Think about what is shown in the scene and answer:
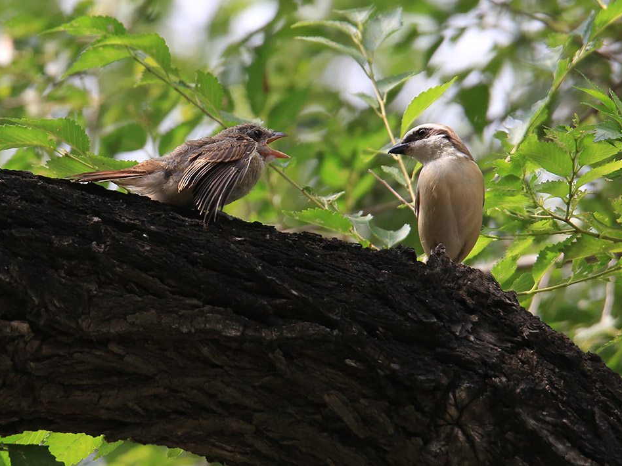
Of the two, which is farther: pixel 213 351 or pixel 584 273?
pixel 584 273

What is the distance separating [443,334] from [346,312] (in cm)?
46

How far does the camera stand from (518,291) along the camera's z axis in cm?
842

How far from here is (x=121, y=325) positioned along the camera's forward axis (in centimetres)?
544

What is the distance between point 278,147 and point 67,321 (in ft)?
23.8

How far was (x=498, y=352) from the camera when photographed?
597cm

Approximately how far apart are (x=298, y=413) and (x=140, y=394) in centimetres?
70

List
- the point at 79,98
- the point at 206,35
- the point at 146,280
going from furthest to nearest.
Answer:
the point at 206,35
the point at 79,98
the point at 146,280

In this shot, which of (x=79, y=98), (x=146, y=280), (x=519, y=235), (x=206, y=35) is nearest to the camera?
(x=146, y=280)

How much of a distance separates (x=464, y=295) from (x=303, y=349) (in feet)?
3.23

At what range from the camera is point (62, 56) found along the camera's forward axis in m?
16.6

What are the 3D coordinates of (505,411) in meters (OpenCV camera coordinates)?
(0.84, 0.78, 5.72)

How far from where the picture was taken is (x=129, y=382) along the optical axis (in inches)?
222

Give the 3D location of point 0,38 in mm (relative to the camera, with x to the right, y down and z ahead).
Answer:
(-3921, -2463, 16657)

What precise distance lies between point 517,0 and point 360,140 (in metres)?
6.48

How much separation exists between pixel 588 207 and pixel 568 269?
264 cm

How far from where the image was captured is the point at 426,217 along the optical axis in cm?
951

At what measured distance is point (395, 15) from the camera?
9.58 m

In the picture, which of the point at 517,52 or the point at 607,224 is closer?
the point at 607,224

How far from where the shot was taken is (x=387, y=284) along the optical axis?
6260mm

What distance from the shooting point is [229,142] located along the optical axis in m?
8.19

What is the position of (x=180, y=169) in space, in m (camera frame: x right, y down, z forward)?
(-0.76, -0.37, 7.67)

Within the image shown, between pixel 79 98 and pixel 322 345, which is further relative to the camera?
pixel 79 98
